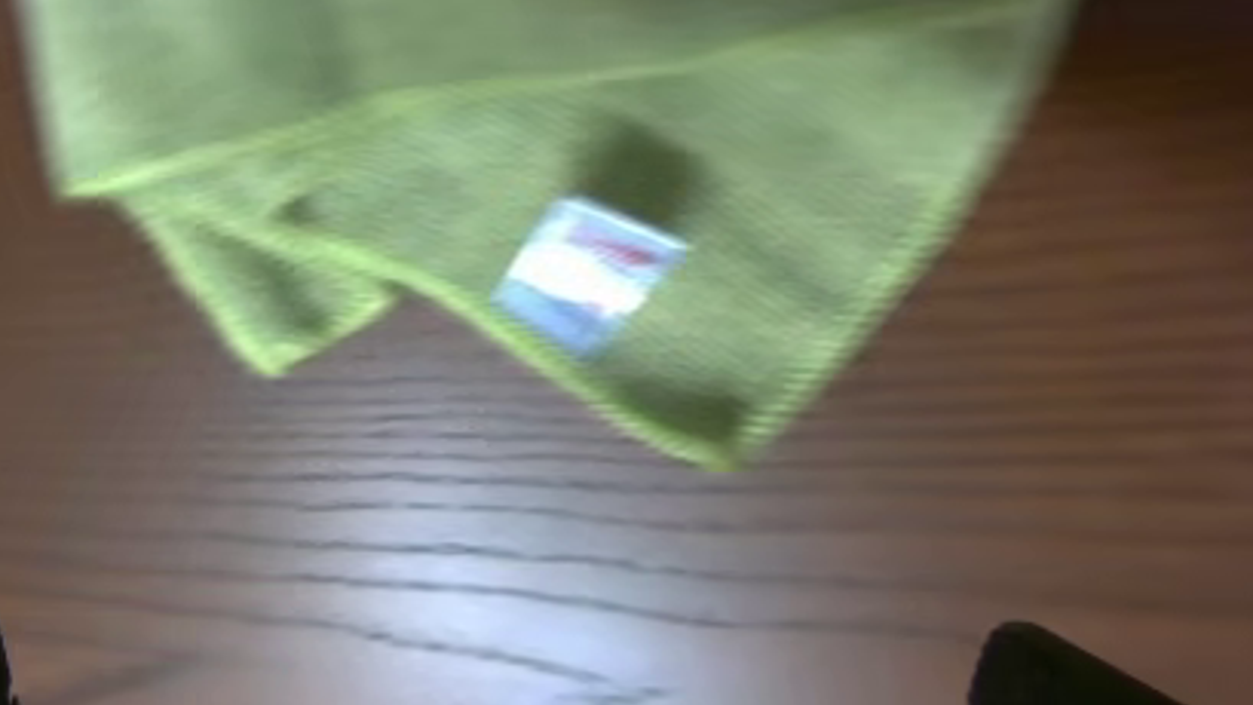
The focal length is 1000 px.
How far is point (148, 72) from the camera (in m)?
0.146
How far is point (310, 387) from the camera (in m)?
0.210
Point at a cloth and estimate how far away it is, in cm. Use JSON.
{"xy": [418, 10], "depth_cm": 14.3}
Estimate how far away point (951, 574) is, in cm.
18.2
